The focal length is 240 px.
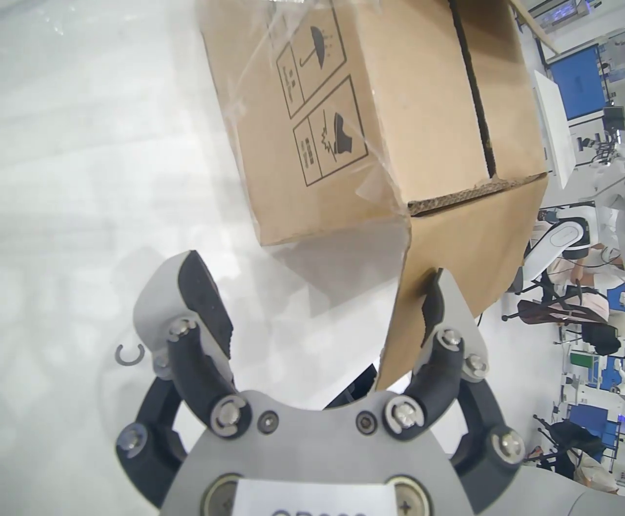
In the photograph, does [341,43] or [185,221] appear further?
[185,221]

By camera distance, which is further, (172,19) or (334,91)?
(172,19)

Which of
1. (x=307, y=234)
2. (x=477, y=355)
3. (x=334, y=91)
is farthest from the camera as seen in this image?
(x=307, y=234)

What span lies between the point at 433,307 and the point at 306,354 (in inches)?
7.26

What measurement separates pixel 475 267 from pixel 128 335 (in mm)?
257

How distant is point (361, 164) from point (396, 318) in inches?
3.10

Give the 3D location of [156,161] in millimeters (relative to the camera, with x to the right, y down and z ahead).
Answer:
(-130, -77, 180)

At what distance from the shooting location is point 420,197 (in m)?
0.102

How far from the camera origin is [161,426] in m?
0.069

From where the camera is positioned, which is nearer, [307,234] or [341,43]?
[341,43]

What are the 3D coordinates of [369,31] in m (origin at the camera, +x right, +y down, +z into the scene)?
(0.021, -0.093, 0.090)

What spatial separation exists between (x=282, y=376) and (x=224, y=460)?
0.653 ft

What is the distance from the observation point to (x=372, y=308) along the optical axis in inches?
12.27

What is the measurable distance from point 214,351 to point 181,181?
16.8cm

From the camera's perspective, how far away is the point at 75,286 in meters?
0.152

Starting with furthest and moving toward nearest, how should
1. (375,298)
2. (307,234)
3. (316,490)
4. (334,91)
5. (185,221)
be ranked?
(375,298), (185,221), (307,234), (334,91), (316,490)

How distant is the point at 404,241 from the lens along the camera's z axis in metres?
0.352

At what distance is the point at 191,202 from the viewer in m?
0.194

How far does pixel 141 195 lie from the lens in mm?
175

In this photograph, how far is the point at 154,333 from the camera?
0.077 meters

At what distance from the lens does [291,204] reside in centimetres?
16.1

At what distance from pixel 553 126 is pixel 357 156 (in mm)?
1746

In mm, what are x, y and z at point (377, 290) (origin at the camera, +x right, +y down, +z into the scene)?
(79, 44, 317)
